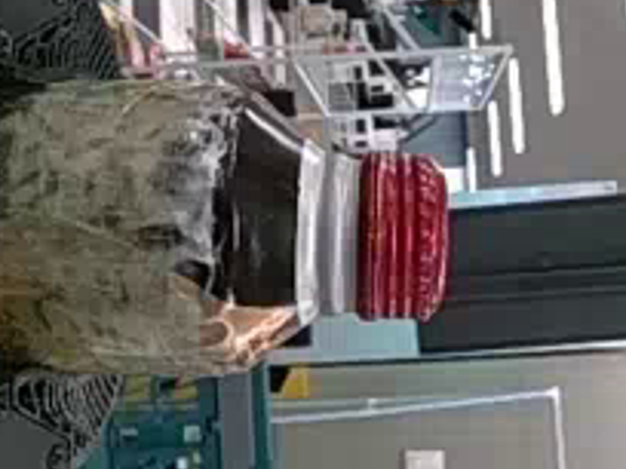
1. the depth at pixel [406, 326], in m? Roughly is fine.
2.24 metres.
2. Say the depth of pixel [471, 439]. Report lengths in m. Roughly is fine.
2.17 metres.
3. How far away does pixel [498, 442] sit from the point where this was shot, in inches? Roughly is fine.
85 inches.
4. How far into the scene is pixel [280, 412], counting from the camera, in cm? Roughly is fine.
220 centimetres.
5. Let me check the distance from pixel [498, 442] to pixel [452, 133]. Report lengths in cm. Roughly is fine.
621 centimetres.
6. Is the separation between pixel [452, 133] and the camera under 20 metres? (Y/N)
Y.
